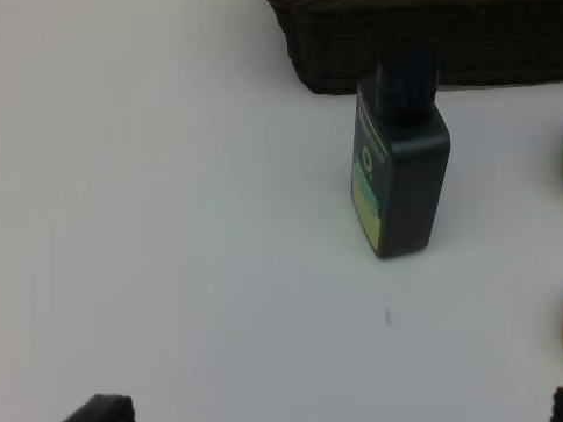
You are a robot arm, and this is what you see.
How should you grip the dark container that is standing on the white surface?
Around its body, keeping it upright

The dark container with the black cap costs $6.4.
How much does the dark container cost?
$6.4

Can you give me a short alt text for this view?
Dark capped container near a basket on a white surface

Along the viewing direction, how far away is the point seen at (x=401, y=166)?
about 35.5 centimetres

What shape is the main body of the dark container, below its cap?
Rectangular and boxy

